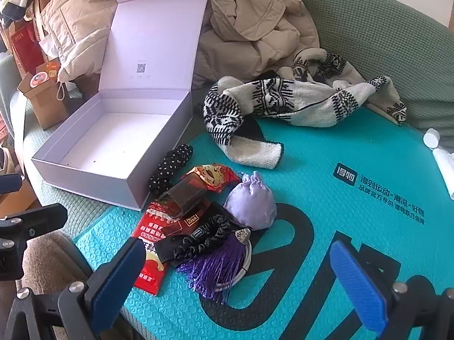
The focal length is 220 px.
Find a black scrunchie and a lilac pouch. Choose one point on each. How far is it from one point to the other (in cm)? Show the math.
Black scrunchie: at (203, 238), depth: about 23.2 cm
Lilac pouch: at (252, 204), depth: about 25.1 cm
Offset across the image: about 6.4 cm
Depth offset = 25.1 - 23.2 = 1.9 cm
Straight-line distance = sqrt(offset across the image^2 + depth offset^2) = sqrt(6.4^2 + 1.9^2) = 6.7 cm
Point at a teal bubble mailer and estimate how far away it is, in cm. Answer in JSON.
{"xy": [347, 213], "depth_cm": 28.4}
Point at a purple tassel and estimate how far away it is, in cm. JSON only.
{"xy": [210, 267], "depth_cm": 20.7}
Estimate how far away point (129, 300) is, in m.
0.19
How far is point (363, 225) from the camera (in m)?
0.27
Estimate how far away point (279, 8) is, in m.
0.48
